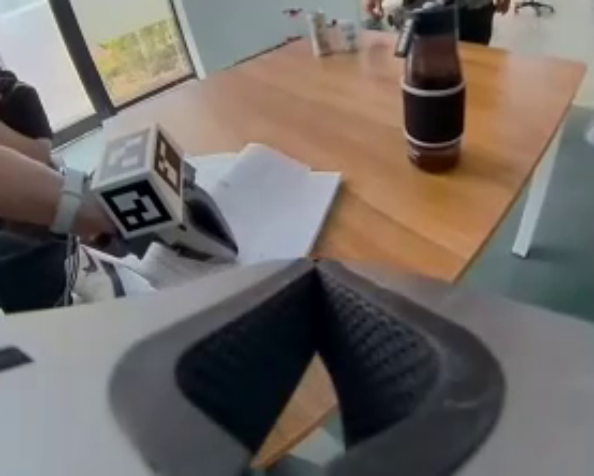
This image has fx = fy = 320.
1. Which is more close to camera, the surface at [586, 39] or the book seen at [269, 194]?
the book seen at [269, 194]
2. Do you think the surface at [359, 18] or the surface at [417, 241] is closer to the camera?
the surface at [417, 241]
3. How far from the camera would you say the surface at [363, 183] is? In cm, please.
about 50.5 centimeters
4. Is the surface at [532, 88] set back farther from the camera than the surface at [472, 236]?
yes
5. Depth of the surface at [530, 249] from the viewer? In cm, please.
about 122.2 centimeters
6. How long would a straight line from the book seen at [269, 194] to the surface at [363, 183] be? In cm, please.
about 14.9 centimeters
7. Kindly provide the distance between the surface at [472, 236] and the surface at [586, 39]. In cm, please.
about 414.4 centimeters
